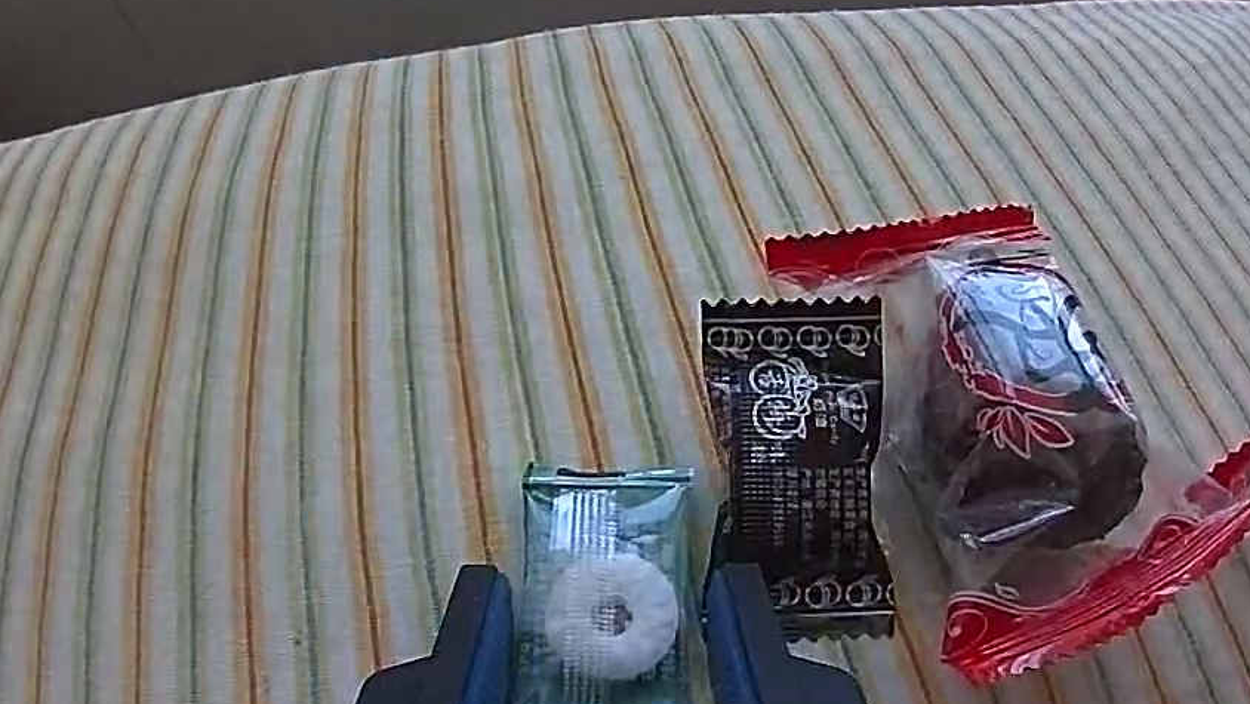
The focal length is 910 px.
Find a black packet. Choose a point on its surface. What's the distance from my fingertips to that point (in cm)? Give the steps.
Where the fingertips would meet: pixel (608, 596), depth ≈ 13.1 cm
Black packet: pixel (796, 463), depth ≈ 12.9 cm
Ahead = object depth - fingertip depth = 12.9 - 13.1 = -0.2 cm
Right of the fingertips ≈ 2.7 cm
Down from the fingertips ≈ -2.0 cm
Straight-line distance = √(ahead² + right² + down²) = √((-0.2)² + 2.7² + (-2.0)²) = 3.4 cm
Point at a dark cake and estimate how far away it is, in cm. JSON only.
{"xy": [1021, 418], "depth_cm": 11.1}
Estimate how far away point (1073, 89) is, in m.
0.209
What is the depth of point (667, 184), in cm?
18.4
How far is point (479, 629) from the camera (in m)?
0.103
